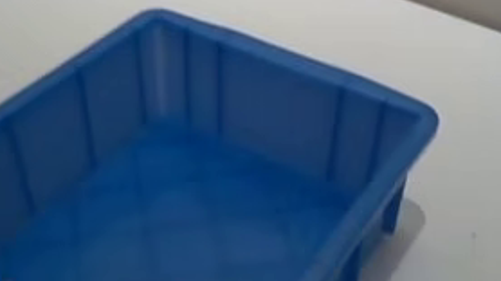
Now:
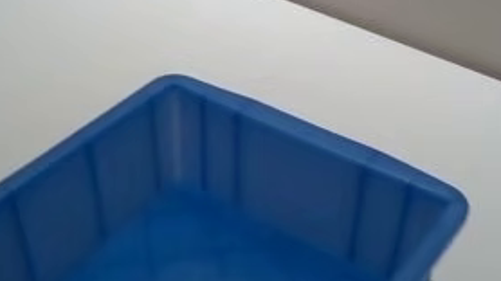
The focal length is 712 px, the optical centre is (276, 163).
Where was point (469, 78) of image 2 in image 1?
[442, 19]
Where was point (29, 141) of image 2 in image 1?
[19, 83]
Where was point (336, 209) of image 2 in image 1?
[314, 132]
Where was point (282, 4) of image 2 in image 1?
out of view
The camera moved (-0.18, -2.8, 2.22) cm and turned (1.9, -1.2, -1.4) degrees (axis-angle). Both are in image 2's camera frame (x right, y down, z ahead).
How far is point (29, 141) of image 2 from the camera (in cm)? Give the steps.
Match in image 1: (19, 83)
Lens distortion: small
Without the rotation = (19, 83) rotated by (-1.9, 1.2, 1.4) degrees = (38, 101)
Disparity in y = 101 - 141 = -40 px
Pixels from centre = 101 - 163 = -62 px
Depth = (focal length * move down - pixels from centre * move ahead) / disparity = (712 * (-2.8) - (-62) * 2.22) / (-40) = (-1993.6 - (-137.64)) / (-40) = -1855.96 / (-40) = 46.4 cm
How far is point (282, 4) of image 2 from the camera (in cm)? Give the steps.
Match in image 1: out of view, so can't triangulate
Depth by eye ≈ 62.1 cm
